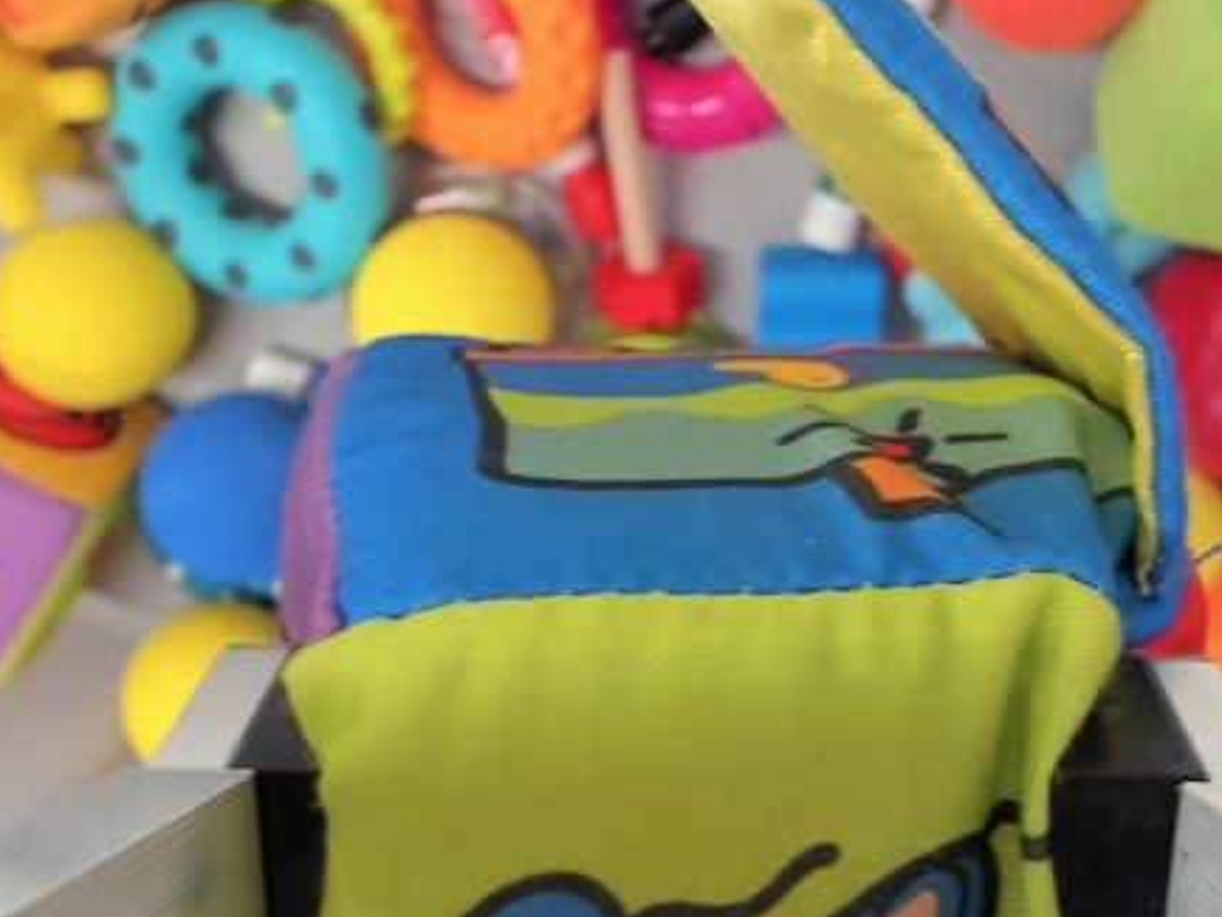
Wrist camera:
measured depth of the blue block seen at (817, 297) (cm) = 46.7
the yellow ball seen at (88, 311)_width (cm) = 5.9
